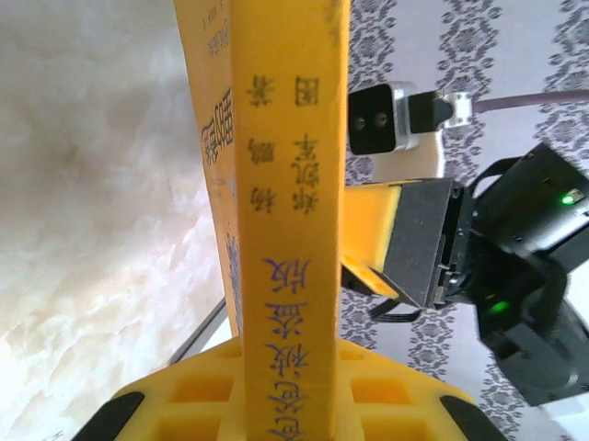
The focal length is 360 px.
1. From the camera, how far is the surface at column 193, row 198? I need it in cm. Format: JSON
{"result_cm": 29.2}
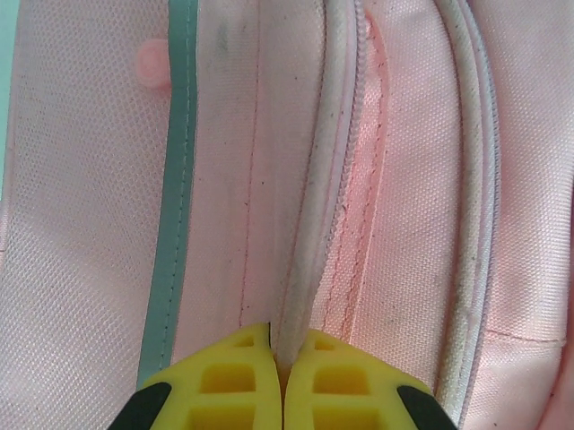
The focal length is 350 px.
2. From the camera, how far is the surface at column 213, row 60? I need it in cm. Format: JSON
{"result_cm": 11.0}
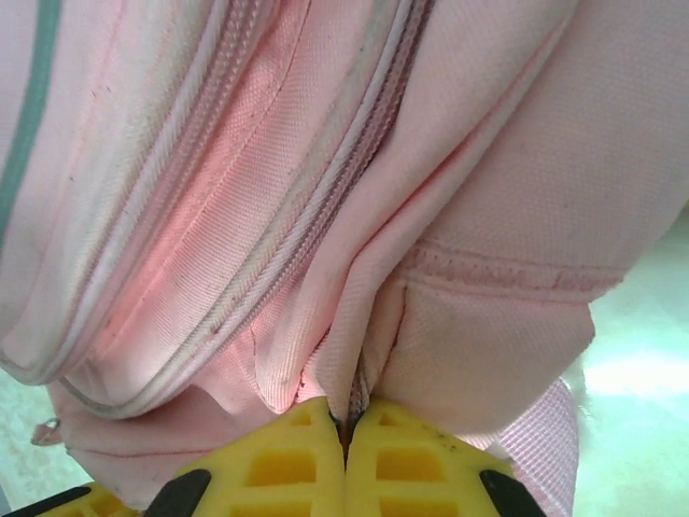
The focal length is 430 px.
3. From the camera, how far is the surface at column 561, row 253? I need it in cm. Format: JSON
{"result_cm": 8.3}
